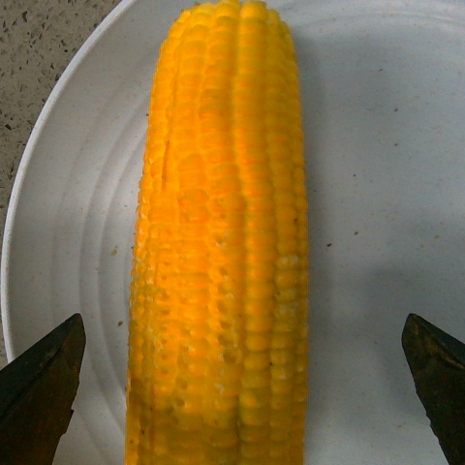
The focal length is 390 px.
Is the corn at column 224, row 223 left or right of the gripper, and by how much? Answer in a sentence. Relative to the jaws, the side-to-side position of the corn at column 224, row 223 is 4 mm to the left.
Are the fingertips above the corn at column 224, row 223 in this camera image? No.
